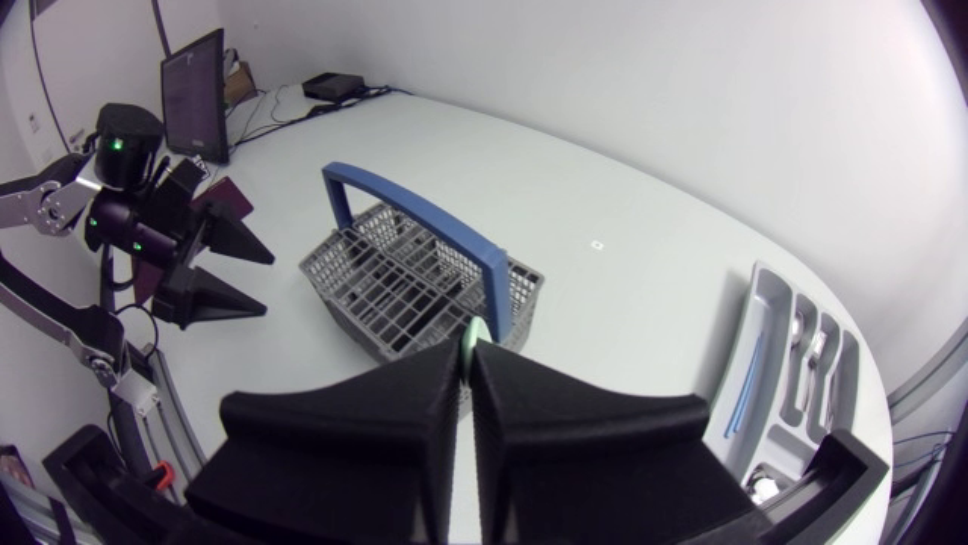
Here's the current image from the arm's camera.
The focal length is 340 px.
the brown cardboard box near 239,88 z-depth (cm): 156
